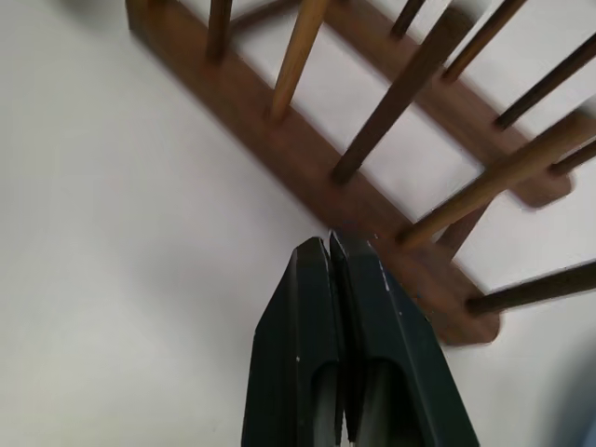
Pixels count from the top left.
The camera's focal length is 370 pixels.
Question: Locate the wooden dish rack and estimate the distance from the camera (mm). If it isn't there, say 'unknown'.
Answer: column 307, row 178, 143 millimetres

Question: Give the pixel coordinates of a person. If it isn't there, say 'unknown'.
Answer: unknown

